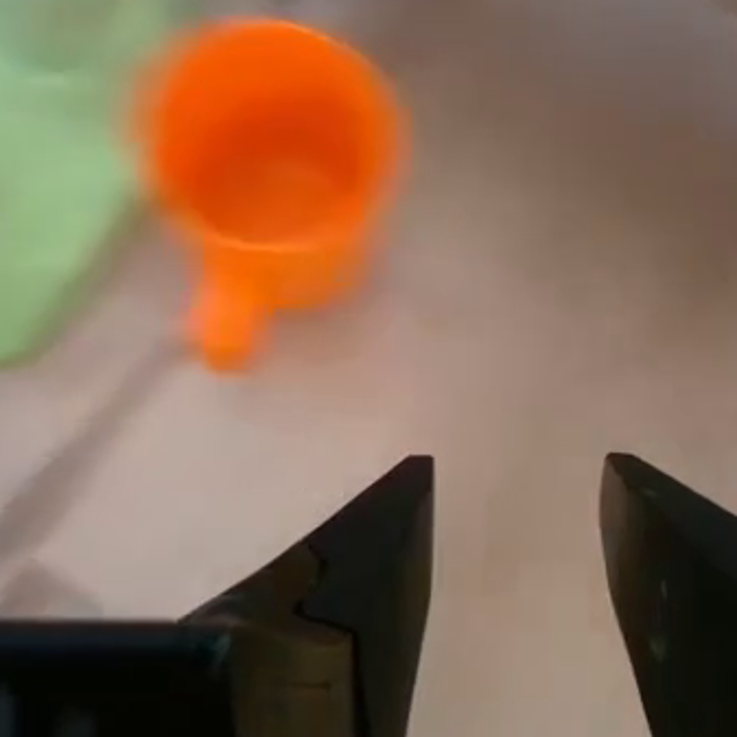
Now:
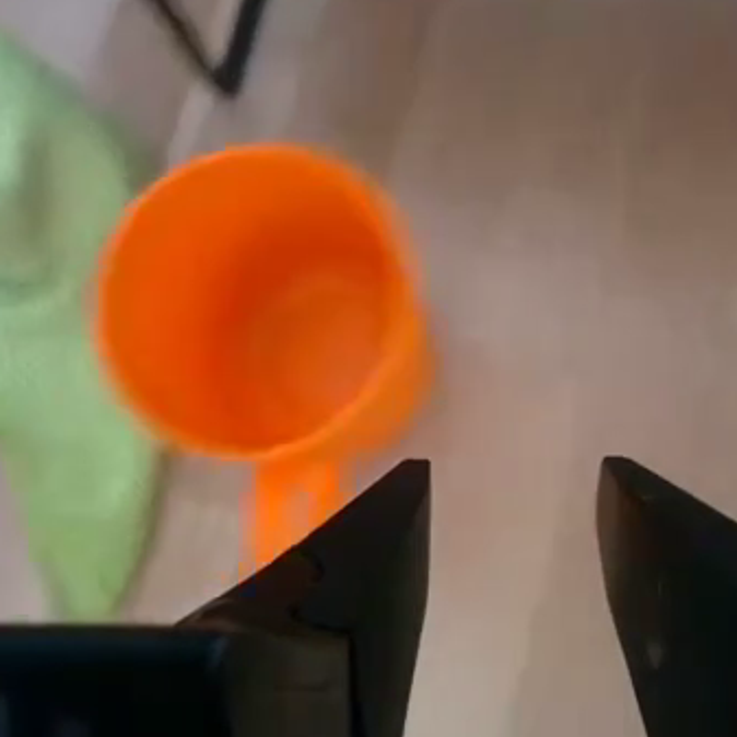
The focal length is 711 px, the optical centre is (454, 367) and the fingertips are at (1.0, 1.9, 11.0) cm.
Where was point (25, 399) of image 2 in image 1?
[9, 152]
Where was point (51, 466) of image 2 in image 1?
[11, 216]
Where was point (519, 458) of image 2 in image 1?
[412, 365]
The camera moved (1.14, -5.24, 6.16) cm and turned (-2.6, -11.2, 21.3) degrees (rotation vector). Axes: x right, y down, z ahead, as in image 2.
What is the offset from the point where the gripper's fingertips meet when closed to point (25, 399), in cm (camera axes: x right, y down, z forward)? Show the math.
Same point in image 1: (9, 152)
Lens distortion: small
Without the rotation = (9, 152) rotated by (2.6, 11.2, -21.3) degrees = (131, 278)
Disparity in y = 278 - 399 = -121 px
Pixels from centre = 278 - 367 = -89 px
Depth = (focal length · move down - pixels from centre · move ahead) / disparity = (711 · (-5.24) - (-89) · 6.16) / (-121) = (-3725.64 - (-548.24)) / (-121) = -3177.4 / (-121) = 26.3 cm
Right of the camera ≈ -16.1 cm
Down from the camera ≈ 1.2 cm
Offset = (right, down, depth) - fingertips = (-16.1, 1.2, 26.3) - (1.0, 1.9, 11.0) = (-17.1, -0.7, 15.3) cm
Between the fingers? no
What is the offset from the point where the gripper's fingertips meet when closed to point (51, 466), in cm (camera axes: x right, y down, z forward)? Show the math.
Same point in image 1: (11, 216)
Lens distortion: small
Without the rotation = (11, 216) rotated by (2.6, 11.2, -21.3) degrees = (154, 331)
Disparity in y = 331 - 466 = -135 px
Pixels from centre = 331 - 367 = -36 px
Depth = (focal length · move down - pixels from centre · move ahead) / disparity = (711 · (-5.24) - (-36) · 6.16) / (-135) = (-3725.64 - (-221.76)) / (-135) = -3503.88 / (-135) = 26.0 cm
Right of the camera ≈ -14.9 cm
Down from the camera ≈ 3.7 cm
Offset = (right, down, depth) - fingertips = (-14.9, 3.7, 26.0) - (1.0, 1.9, 11.0) = (-15.9, 1.8, 15.0) cm
Between the fingers? no
